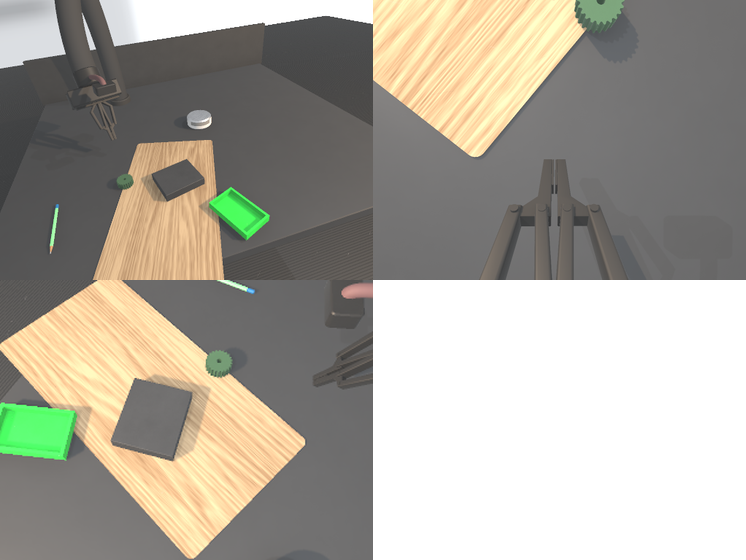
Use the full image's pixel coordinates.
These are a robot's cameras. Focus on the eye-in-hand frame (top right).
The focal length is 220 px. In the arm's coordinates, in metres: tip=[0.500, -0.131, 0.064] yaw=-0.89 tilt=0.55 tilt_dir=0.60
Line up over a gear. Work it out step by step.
Gear: at (598, 13)
Going straight down, the gripper lands at: (551, 154)
Gap right in the picture ≈ 0.039 m
Gap up in the picture ≈ 0.126 m
Picture right, in the arm's axes = (cos(yaw), sin(yaw)) = (cos(-0.89), sin(-0.89)) = (0.629, -0.777)
Picture up, in the arm's axes = (-sin(yaw), cos(yaw)) = (0.777, 0.629)
Move = gap right × picture right + gap up × picture up = 0.039 × (0.629, -0.777) + 0.126 × (0.777, 0.629) = (0.122, 0.049) m
Goal = tip + move = (0.500, -0.131) + (0.122, 0.049) = (0.622, -0.082) m
Length of the move = √(0.122² + 0.049²) = 0.131 m
Already lined up (within 0.02 m)? 0.131 ≥ 0.02, so no
